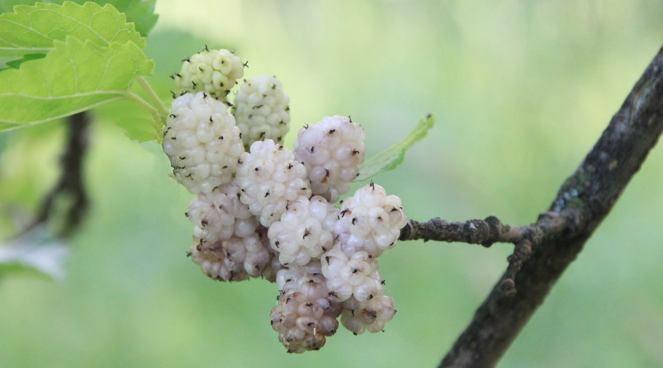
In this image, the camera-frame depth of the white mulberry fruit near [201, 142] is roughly 13.5 centimeters.
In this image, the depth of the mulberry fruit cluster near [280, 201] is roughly 13.5 centimeters.
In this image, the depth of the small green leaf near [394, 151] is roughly 15.3 centimeters.
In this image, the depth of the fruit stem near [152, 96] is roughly 14.4 centimeters.
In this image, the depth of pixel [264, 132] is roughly 14.7 centimeters.
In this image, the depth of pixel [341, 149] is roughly 13.8 centimeters.
